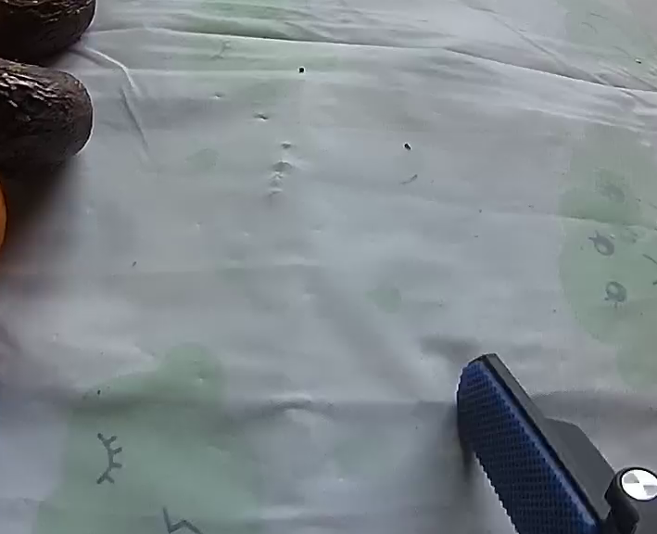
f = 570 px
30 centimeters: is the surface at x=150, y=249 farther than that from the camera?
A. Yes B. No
B.

